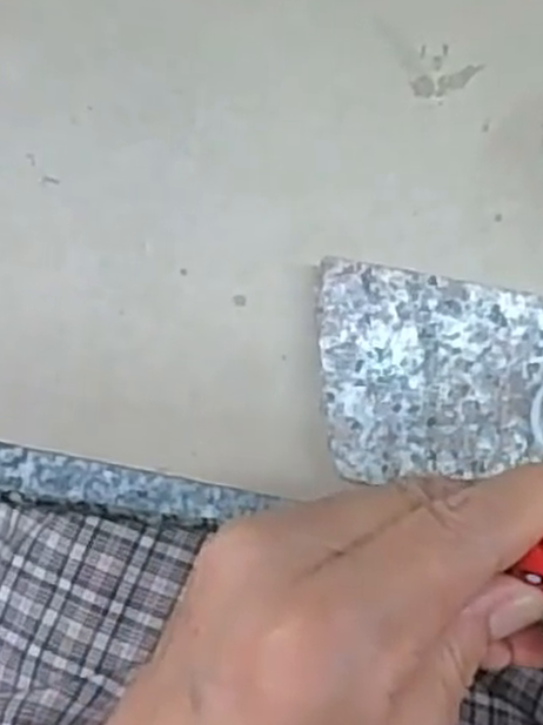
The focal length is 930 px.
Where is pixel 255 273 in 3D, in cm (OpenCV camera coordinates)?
(-0.5, -2.7, 28.1)

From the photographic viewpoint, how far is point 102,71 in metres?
0.29

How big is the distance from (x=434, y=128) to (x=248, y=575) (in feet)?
0.54

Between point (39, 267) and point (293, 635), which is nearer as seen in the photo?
point (293, 635)

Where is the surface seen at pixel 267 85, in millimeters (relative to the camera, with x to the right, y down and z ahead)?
(-1, -86, 285)

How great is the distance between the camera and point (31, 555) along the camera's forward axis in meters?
0.38

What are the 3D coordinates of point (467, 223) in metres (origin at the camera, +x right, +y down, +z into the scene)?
(0.058, -0.042, 0.279)

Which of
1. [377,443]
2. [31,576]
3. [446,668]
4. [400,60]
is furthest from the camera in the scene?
[31,576]

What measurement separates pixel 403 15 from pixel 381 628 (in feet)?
0.65

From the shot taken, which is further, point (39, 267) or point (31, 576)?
point (31, 576)

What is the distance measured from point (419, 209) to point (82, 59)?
0.12 meters

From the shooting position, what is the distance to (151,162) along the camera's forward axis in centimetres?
28.3

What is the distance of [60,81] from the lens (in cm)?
28.6

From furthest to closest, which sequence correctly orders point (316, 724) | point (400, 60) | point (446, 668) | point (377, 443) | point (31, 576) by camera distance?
point (31, 576)
point (400, 60)
point (377, 443)
point (446, 668)
point (316, 724)

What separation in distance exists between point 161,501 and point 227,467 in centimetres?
2.4

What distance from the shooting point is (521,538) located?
0.19m

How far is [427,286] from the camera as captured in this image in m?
0.26

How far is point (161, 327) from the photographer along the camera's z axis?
0.916 feet

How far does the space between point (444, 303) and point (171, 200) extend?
8.8 cm

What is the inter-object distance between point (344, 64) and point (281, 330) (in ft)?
0.28

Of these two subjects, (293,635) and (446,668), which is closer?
(293,635)

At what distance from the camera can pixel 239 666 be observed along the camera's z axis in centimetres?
16.9

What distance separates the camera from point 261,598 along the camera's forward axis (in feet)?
0.56
